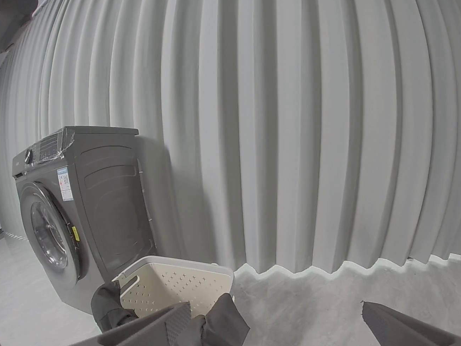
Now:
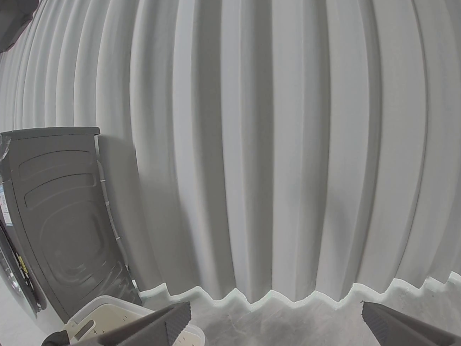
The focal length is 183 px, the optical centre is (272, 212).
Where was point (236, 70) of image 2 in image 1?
[251, 91]
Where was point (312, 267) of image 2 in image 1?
[309, 244]
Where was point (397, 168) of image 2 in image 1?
[375, 165]
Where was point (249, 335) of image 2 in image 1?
[257, 298]
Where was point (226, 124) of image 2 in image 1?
[243, 131]
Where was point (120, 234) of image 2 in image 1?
[152, 216]
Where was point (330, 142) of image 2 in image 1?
[322, 145]
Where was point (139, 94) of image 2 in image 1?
[173, 104]
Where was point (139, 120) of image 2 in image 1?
[173, 125]
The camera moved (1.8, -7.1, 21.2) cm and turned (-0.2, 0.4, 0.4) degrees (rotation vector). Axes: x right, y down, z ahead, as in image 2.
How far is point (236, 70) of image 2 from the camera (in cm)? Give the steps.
Same point in image 1: (251, 91)
Lens distortion: too large to triangulate
Depth by eye: about 51.4 cm
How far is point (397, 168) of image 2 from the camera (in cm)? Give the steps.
Same point in image 1: (375, 165)
Lens distortion: too large to triangulate
Depth by eye: about 62.9 cm
